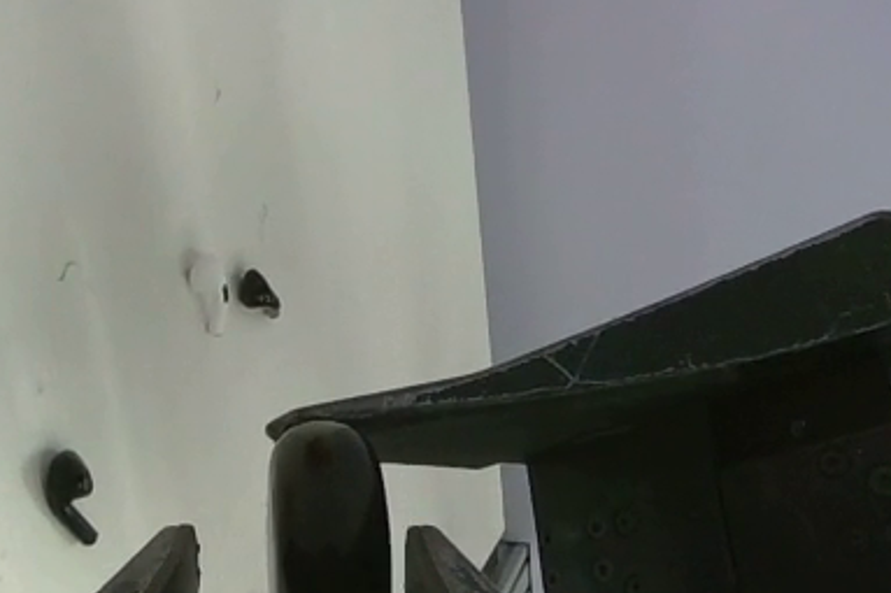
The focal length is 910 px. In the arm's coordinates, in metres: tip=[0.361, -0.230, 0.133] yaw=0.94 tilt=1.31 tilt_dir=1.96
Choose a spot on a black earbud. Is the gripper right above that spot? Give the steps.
Black earbud: pixel (68, 480)
Going straight down, the gripper lands at: (297, 538)
Error right in the picture ≈ 0.081 m, ignoring height (the point only appears left of the landing spot because of the viewpoint)
Error up in the picture ≈ 0.012 m
Picture right, in the arm's axes = (cos(yaw), sin(yaw)) = (cos(0.94), sin(0.94)) = (0.590, 0.808)
Picture up, in the arm's axes = (-sin(yaw), cos(yaw)) = (-0.808, 0.590)
Move = error right * picture right + error up * picture up = 0.081 * (0.590, 0.808) + 0.012 * (-0.808, 0.590) = (0.038, 0.073) m
Goal = tip + move = (0.361, -0.230) + (0.038, 0.073) = (0.399, -0.157) m
Distance to move = sqrt(0.038^2 + 0.073^2) = 0.082 m
Lined up (within 0.02 m)? 0.082 >= 0.02, so no
